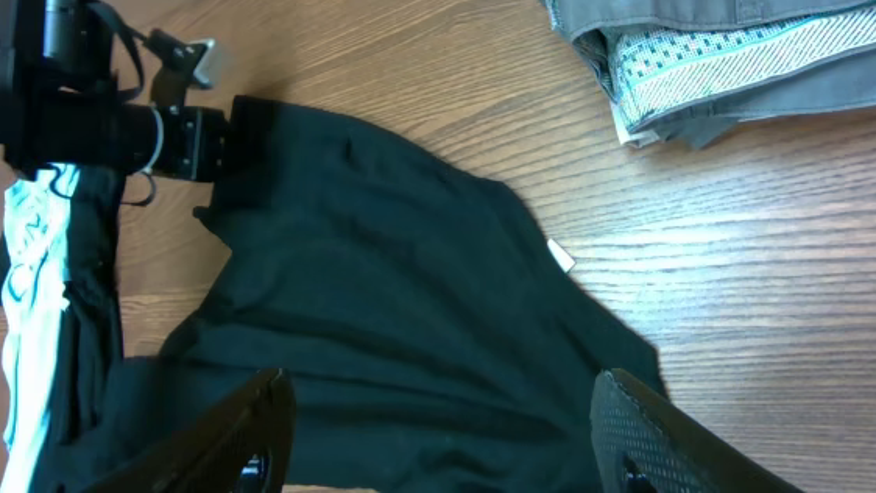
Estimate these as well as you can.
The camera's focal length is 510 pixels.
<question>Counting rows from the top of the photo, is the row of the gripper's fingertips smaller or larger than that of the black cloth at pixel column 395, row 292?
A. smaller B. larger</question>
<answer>B. larger</answer>
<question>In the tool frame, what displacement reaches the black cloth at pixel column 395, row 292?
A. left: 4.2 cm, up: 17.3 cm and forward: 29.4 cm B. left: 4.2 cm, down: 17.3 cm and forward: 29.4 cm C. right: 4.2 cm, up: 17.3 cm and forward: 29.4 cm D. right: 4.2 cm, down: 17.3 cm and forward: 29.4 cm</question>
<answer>B. left: 4.2 cm, down: 17.3 cm and forward: 29.4 cm</answer>
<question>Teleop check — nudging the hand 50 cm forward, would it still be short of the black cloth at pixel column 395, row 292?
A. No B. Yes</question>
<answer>A. No</answer>
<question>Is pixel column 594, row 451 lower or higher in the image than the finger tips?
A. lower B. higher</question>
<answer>A. lower</answer>
